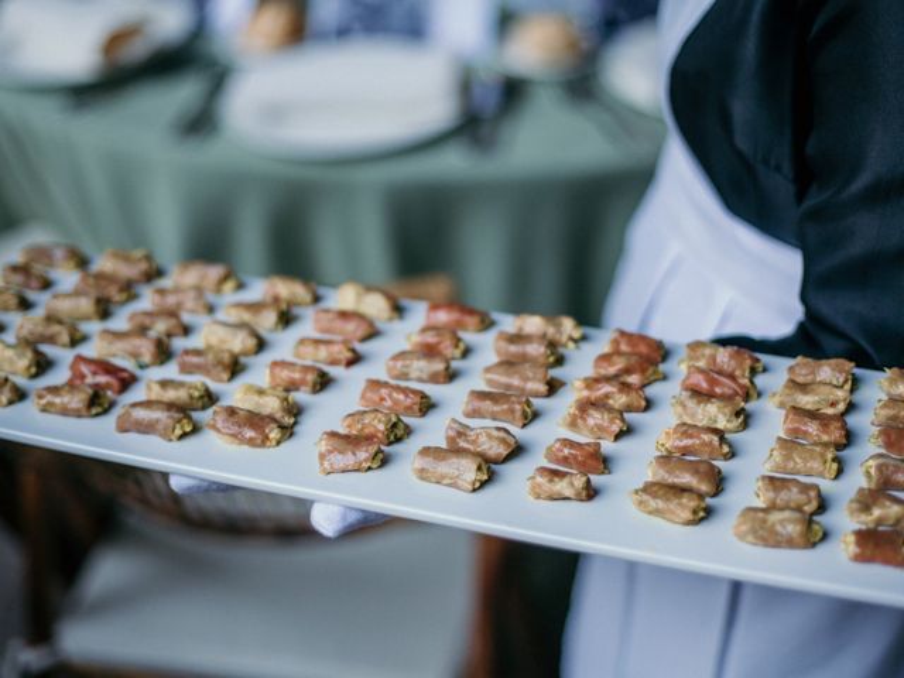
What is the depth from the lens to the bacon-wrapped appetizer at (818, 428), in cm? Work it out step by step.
Edges: (782, 421), (848, 434)
Real span across the line of sight ~ 5.6 cm
Apparent span = sqrt((848 - 782)**2 + (434 - 421)**2) = 67 px
Focal length ~ 980 px
Depth = focal length * real span / apparent span = 980 * 5.6 / 67 = 81.9 cm
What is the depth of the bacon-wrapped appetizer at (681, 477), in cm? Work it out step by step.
Edges: (649, 463), (721, 483)
Real span across the line of sight ~ 6.0 cm
Apparent span = sqrt((721 - 649)**2 + (483 - 463)**2) = 75 px
Depth = focal length * real span / apparent span = 980 * 6.0 / 75 = 78.4 cm
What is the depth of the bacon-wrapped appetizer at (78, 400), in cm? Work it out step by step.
Edges: (33, 398), (113, 402)
Real span across the line of sight ~ 7.2 cm
Apparent span = sqrt((113 - 33)**2 + (402 - 398)**2) = 80 px
Depth = focal length * real span / apparent span = 980 * 7.2 / 80 = 88.2 cm
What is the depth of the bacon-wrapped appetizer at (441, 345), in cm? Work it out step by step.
Edges: (410, 334), (467, 350)
Real span across the line of sight ~ 5.8 cm
Apparent span = sqrt((467 - 410)**2 + (350 - 334)**2) = 59 px
Depth = focal length * real span / apparent span = 980 * 5.8 / 59 = 96.3 cm
